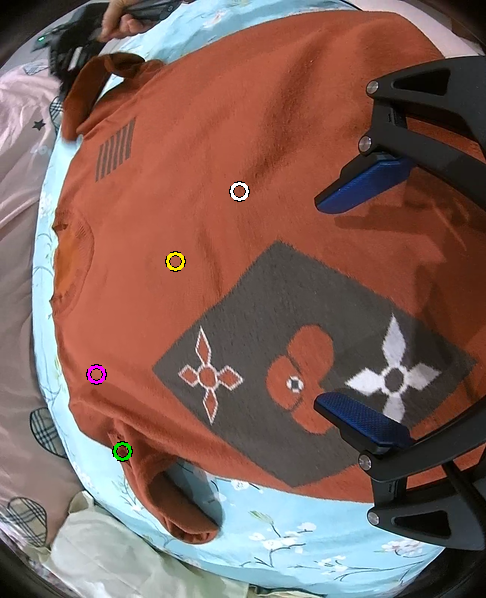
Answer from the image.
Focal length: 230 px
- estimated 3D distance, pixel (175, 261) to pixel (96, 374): 191 millimetres
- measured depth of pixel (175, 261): 182 millimetres
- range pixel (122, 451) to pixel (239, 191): 290 millimetres
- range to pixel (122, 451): 194 millimetres
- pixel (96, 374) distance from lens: 236 millimetres
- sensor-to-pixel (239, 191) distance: 153 millimetres
